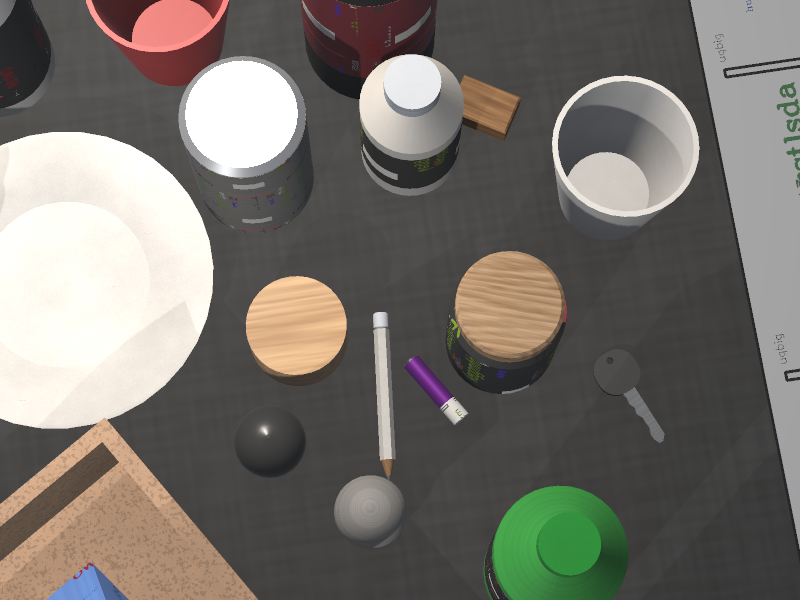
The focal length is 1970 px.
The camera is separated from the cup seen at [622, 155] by 113.6 cm.
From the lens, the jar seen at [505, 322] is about 101.5 cm away.
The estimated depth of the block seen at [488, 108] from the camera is 112.8 cm.
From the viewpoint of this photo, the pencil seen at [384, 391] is 110.0 cm away.
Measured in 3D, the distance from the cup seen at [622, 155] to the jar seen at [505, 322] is 17.0 cm.
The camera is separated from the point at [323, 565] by 108.7 cm.
